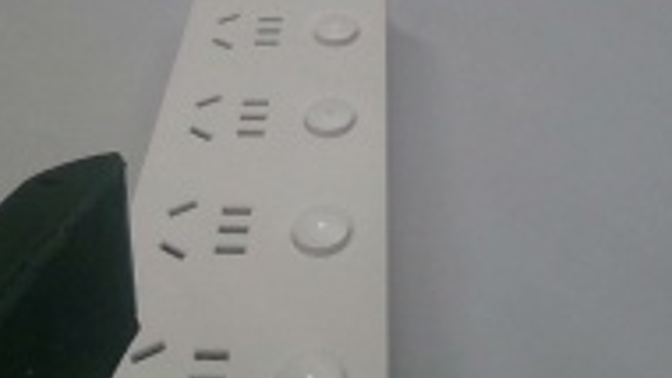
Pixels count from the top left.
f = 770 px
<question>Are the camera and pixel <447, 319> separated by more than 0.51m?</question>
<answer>Nope.</answer>
